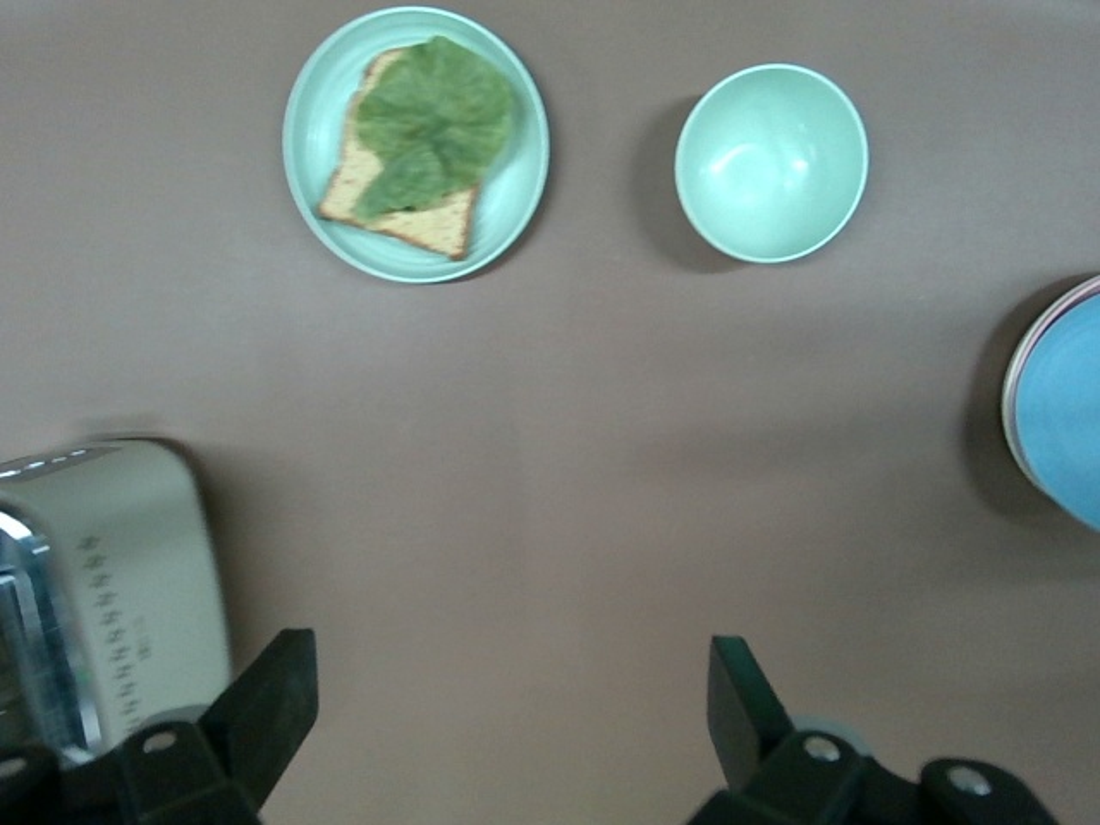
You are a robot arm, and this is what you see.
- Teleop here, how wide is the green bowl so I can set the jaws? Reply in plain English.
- Looks like 13.4 cm.
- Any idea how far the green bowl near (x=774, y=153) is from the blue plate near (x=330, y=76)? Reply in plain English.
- ~34.1 cm
